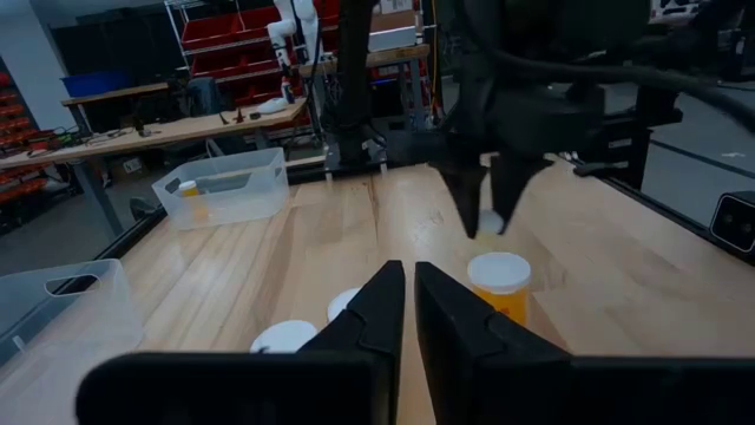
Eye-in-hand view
From the end effector fingertips to the white cap at pixel (499, 270) it is 20 centimeters.
